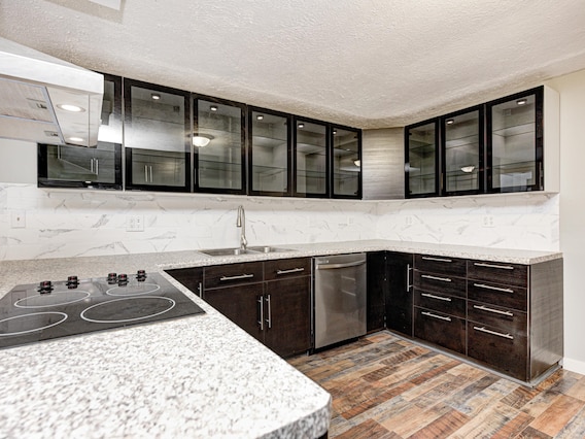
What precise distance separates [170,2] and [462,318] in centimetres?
300

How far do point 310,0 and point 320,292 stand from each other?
7.03ft

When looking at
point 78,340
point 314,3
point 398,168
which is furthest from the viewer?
point 398,168

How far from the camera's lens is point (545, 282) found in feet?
7.99

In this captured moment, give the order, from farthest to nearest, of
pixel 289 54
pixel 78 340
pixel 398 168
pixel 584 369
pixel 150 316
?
1. pixel 398 168
2. pixel 584 369
3. pixel 289 54
4. pixel 150 316
5. pixel 78 340

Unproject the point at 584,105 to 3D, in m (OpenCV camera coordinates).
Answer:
(2.26, -0.88, 2.52)

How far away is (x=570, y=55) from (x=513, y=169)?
33.0 inches

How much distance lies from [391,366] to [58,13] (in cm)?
322

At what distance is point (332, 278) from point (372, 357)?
0.75 meters

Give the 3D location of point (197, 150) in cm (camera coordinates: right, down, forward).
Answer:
(-78, -56, 251)

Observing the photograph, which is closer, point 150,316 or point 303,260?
point 150,316

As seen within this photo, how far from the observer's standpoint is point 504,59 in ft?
7.25

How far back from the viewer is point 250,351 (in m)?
0.73

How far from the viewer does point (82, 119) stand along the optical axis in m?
1.12

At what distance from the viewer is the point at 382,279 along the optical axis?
10.7 feet

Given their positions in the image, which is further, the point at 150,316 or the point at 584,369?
the point at 584,369

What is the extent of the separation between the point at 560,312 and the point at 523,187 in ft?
3.44

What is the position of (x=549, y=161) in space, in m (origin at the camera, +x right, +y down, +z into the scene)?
(2.01, -0.46, 2.53)

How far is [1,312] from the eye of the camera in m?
1.02

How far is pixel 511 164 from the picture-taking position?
2663 millimetres

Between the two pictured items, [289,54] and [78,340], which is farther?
[289,54]

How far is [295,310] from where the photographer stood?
267cm

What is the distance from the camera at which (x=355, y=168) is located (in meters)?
3.55
